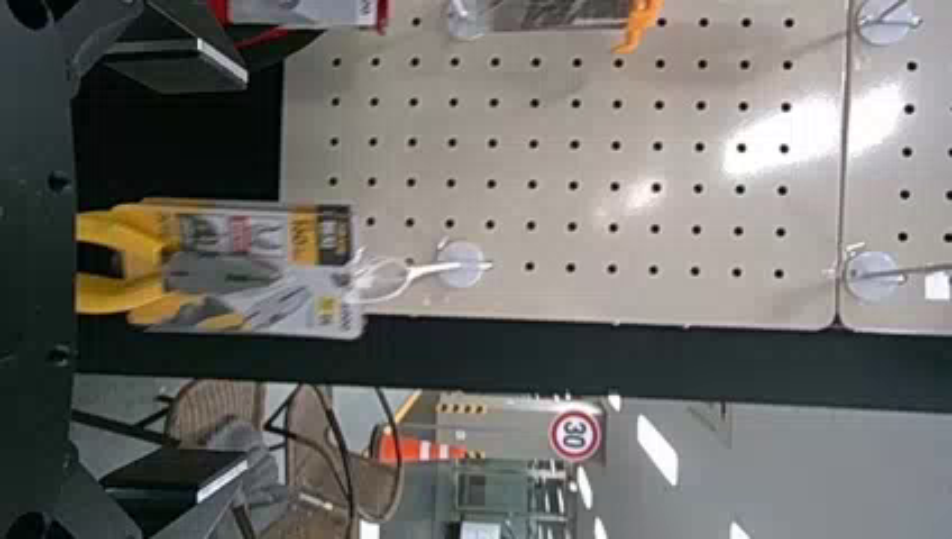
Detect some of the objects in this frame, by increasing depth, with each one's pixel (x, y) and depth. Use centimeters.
yellow handled tool package: [187, 266], 26.6 cm
metal pegboard hook: [872, 277], 33.1 cm
beige pegboard: [899, 174], 33.3 cm
beige pegboard: [692, 176], 34.2 cm
ceiling light: [650, 439], 385.3 cm
ceiling light: [584, 486], 448.6 cm
round speed limit sign: [575, 436], 453.1 cm

